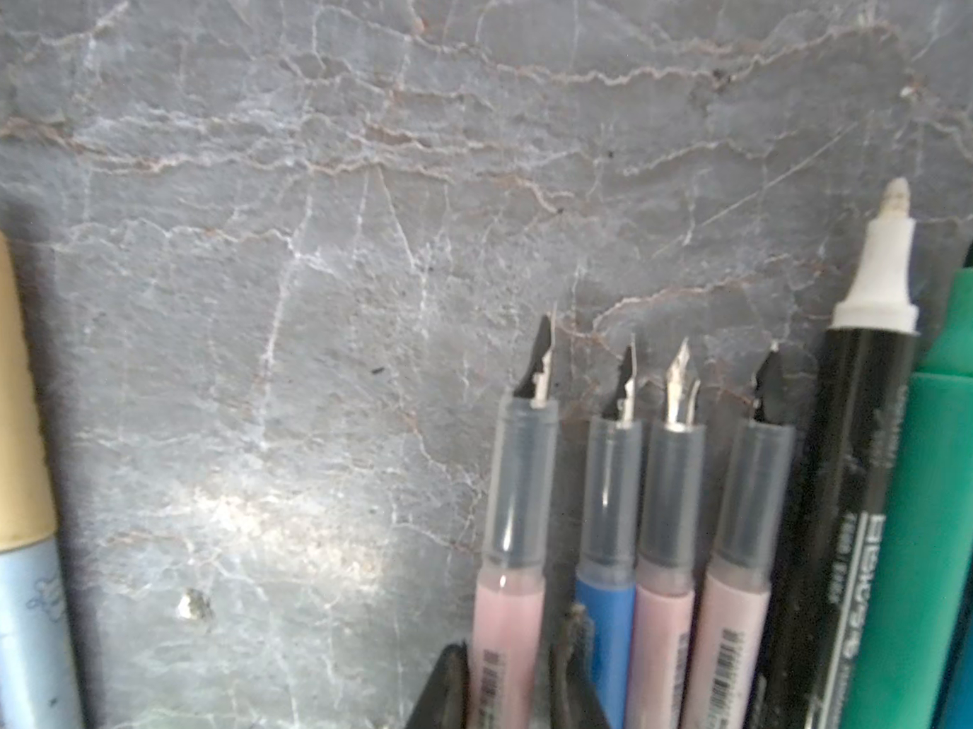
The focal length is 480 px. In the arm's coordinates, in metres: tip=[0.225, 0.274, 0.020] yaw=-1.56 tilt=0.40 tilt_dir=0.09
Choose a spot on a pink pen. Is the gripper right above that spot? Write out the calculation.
Pink pen: pixel (510, 591)
Going straight down, the gripper lands at: (500, 674)
Error right in the image ≈ 0.002 m
Error up in the image ≈ 0.020 m
Image right, in the arm's axes = (cos(yaw), sin(yaw)) = (cos(-1.56), sin(-1.56)) = (0.011, -1.000)
Image up, in the arm's axes = (-sin(yaw), cos(yaw)) = (1.000, 0.011)
Move = error right · image right + error up · image up = 0.002 · (0.011, -1.000) + 0.020 · (1.000, 0.011) = (0.020, -0.002) m
Target = tip + move = (0.225, 0.274) + (0.020, -0.002) = (0.245, 0.272) m
Length of the move = √(0.020² + (-0.002)²) = 0.02010 m
Lined up (within 0.02 m)? 0.02010 ≥ 0.02, so no
